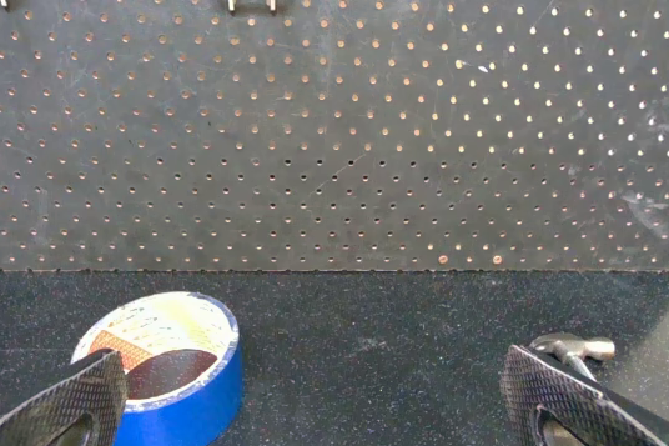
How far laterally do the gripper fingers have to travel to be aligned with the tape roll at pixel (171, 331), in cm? Maybe 10.2 cm to the left.
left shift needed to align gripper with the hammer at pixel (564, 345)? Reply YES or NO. NO
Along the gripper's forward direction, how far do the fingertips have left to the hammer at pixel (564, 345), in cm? Looks like 14.3 cm.
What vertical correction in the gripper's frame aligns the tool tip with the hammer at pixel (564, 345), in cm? It's 13.4 cm down in the gripper's frame.
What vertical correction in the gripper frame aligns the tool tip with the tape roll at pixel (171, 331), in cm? It's 12.3 cm down in the gripper's frame.
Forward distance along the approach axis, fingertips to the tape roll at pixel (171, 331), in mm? 140 mm ahead.
